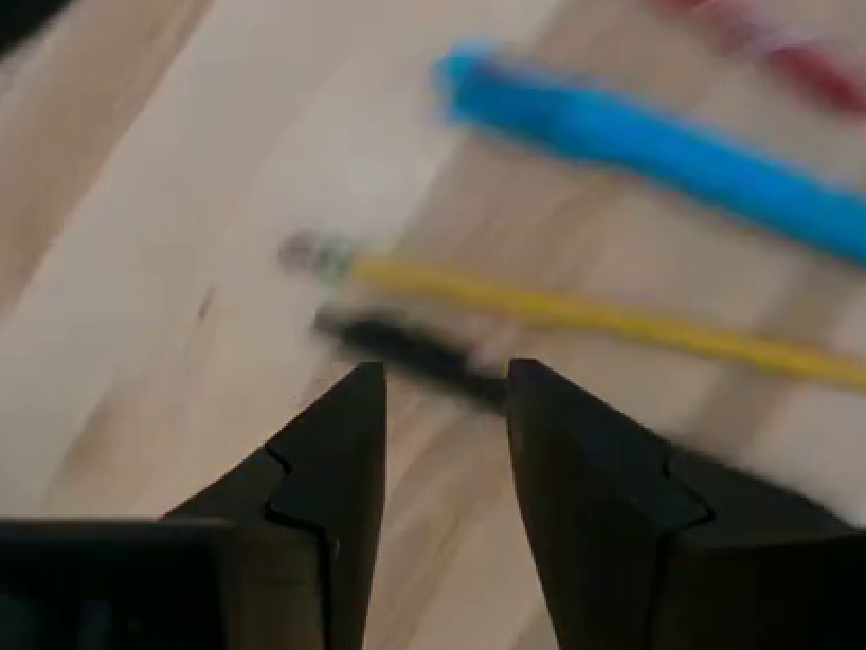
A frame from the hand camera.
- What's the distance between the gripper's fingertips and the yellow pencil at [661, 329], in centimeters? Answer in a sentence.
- The Euclidean distance from the gripper fingertips to the yellow pencil at [661, 329] is 8.9 cm.
